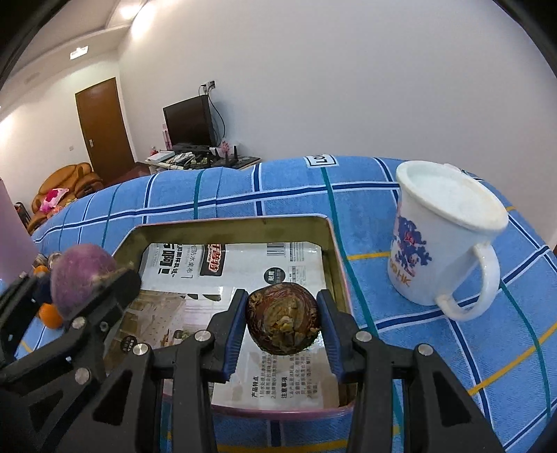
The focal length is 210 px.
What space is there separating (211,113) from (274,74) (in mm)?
704

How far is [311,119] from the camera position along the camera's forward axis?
3.521 feet

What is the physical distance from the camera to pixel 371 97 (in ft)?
2.607

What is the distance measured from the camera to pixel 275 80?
1033 mm

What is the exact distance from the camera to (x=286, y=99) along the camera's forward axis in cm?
107.9

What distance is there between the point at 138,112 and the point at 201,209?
3.582m

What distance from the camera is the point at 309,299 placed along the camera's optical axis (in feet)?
0.354

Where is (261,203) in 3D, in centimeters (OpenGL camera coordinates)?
(-2.1, 4.0, -22.9)

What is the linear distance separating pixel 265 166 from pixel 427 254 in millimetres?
198

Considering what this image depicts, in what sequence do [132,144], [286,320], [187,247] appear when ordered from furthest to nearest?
[132,144]
[187,247]
[286,320]

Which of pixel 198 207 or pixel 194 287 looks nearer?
pixel 194 287

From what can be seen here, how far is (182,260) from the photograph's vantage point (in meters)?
0.208

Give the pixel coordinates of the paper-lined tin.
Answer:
(336, 265)

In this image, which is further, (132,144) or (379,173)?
(132,144)

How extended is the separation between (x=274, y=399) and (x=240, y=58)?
165.5cm

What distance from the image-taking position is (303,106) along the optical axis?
3.448 ft

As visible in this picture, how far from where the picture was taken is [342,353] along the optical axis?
0.230 ft

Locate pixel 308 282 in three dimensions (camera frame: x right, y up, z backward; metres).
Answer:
(0.024, -0.037, -0.185)
